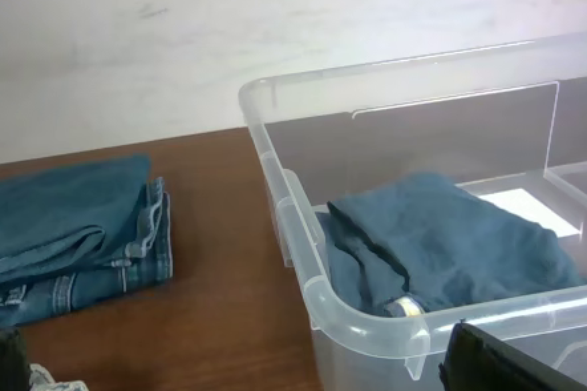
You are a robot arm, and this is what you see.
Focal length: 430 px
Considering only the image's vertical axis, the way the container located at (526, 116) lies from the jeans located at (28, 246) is up.
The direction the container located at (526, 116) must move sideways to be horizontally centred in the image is left.
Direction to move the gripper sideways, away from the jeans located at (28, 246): right.
